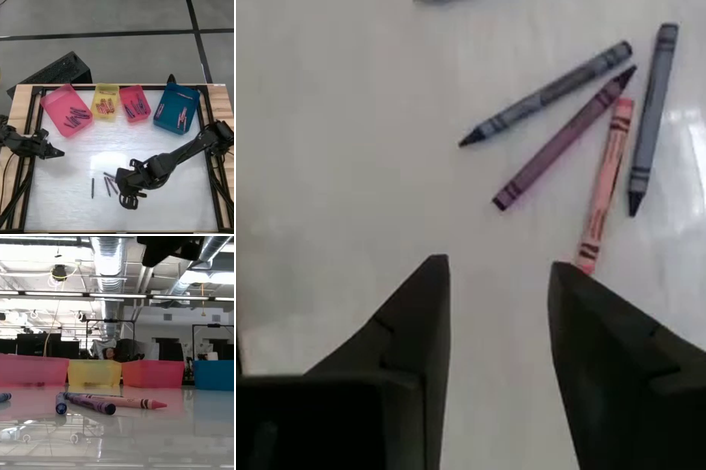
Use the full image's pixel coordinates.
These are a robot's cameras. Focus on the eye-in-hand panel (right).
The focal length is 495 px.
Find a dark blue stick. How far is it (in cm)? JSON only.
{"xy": [647, 119], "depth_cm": 22.6}
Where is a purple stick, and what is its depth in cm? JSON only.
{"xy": [563, 140], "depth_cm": 23.2}
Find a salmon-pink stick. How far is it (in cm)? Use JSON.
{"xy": [604, 187], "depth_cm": 22.7}
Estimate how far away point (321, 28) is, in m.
0.268
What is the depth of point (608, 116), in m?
0.232
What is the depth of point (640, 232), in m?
0.224
